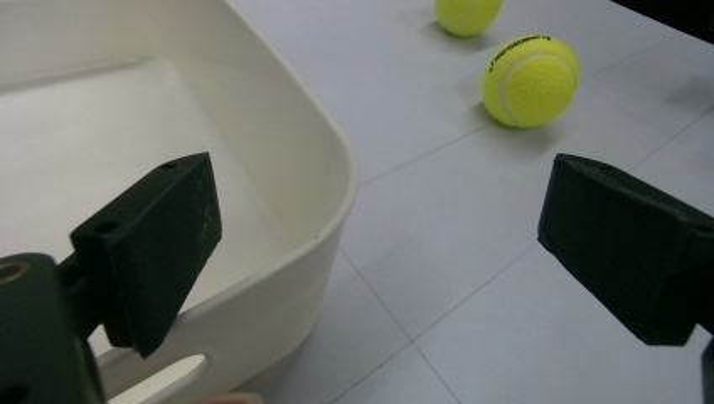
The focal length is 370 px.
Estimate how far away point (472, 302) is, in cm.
18.9
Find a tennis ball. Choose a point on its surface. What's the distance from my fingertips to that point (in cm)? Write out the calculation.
Where the fingertips would meet: at (373, 186), depth ~ 10.8 cm
Tennis ball: at (531, 71), depth ~ 24.6 cm
Ahead = object depth - fingertip depth = 24.6 - 10.8 = 13.8 cm
Right of the fingertips ~ 11.3 cm
Down from the fingertips ~ -8.4 cm
Distance = sqrt(ahead**2 + right**2 + down**2) = sqrt(13.8**2 + 11.3**2 + (-8.4)**2) = 19.7 cm
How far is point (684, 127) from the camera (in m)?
0.32
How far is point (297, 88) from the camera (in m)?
0.13
